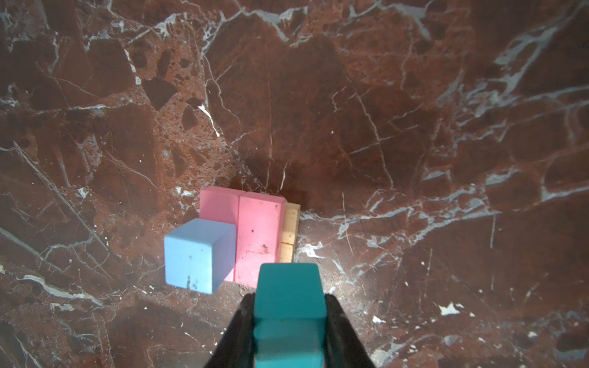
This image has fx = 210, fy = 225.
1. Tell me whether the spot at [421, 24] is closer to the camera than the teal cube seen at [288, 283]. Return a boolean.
false
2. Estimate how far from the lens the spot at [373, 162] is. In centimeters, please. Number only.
14.3
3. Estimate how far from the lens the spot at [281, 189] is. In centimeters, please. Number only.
16.0
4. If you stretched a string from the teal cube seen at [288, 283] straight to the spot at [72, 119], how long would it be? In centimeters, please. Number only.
24.1
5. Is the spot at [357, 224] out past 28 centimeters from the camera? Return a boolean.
false
